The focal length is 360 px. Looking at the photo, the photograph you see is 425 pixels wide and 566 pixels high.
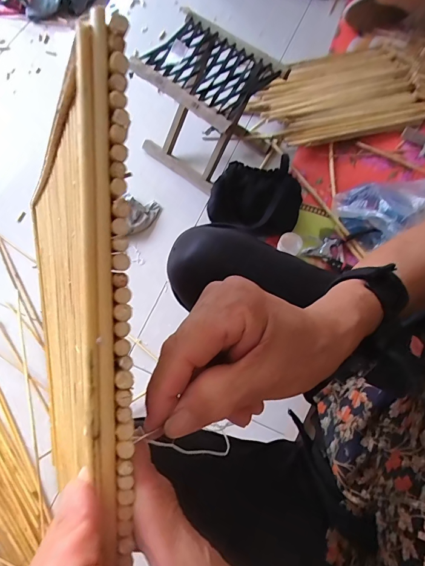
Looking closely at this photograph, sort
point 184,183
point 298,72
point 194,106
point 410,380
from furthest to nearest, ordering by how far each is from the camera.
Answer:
1. point 298,72
2. point 184,183
3. point 194,106
4. point 410,380

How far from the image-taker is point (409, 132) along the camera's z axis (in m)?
1.02

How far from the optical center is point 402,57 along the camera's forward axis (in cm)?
133.5

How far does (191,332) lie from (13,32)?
1.33m

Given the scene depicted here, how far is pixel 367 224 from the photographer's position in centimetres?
89.1

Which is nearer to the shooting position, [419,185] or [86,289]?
[86,289]

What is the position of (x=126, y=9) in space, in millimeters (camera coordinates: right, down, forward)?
(-277, -886, 1154)

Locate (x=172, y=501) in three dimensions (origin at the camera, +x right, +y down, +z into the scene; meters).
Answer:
(-0.018, 0.099, 0.162)

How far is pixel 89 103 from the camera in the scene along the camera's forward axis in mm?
148

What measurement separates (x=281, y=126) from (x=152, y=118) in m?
0.34

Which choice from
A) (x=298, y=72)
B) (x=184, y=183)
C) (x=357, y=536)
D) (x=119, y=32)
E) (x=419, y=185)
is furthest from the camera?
(x=298, y=72)

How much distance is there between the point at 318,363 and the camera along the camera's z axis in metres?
0.20

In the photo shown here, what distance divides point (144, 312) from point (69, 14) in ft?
3.17

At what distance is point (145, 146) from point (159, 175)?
8.6cm

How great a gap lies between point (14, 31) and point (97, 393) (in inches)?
53.04

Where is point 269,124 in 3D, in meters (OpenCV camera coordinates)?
(0.155, -0.435, 0.977)

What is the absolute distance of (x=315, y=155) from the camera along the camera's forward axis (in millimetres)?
1000

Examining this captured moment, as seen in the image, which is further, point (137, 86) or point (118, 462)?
point (137, 86)

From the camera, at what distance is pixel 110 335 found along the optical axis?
0.502ft

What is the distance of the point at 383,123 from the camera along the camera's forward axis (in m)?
1.10

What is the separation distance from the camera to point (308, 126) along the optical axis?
101.2 centimetres

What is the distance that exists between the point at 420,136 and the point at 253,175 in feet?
1.92

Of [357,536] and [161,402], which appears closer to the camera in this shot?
[161,402]
